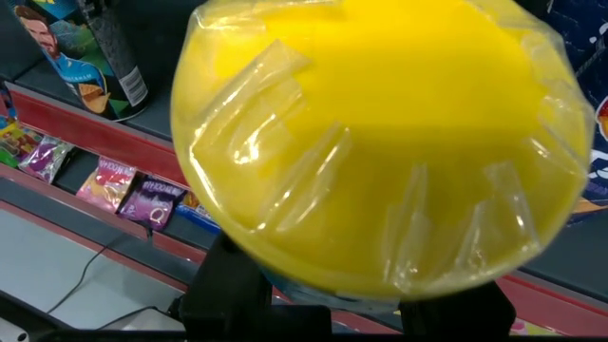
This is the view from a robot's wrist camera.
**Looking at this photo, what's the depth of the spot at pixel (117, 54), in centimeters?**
It's roughly 26.5 cm from the lens.

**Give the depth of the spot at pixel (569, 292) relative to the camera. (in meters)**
Roughly 0.245 m.

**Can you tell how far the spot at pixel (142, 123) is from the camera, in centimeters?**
That's 31.5 cm.

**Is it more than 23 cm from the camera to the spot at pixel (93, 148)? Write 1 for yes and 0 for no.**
1

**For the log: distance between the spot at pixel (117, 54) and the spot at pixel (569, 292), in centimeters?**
Approximately 41.2 cm.

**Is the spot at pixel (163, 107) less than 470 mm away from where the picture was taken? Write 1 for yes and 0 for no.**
1

